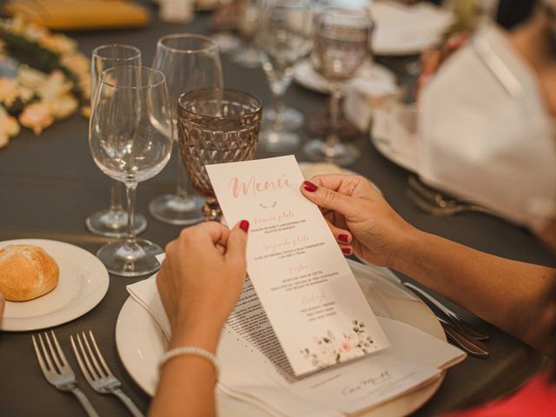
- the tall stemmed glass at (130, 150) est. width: 3.0 inches
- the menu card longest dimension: 7.5 inches
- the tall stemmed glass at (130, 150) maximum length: 7.8 inches
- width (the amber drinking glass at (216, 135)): 3.0 inches
